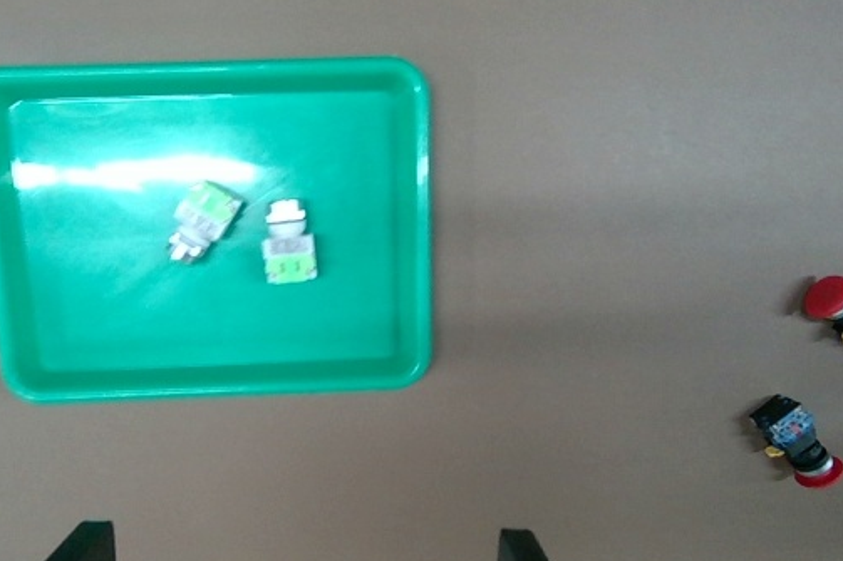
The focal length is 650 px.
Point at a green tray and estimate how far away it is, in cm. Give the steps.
Location: (201, 79)
Endpoints: (197, 63), (205, 395)
Size in the image = √((205 - 197)² + (395 - 63)²) = 332 px
Actual size ≈ 25.1 cm
Distance = focal length · actual size / size in the image = 650 · 25.1 / 332 = 49.1 cm
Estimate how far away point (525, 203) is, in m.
0.53
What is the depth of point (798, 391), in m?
0.57
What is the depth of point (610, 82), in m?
0.51
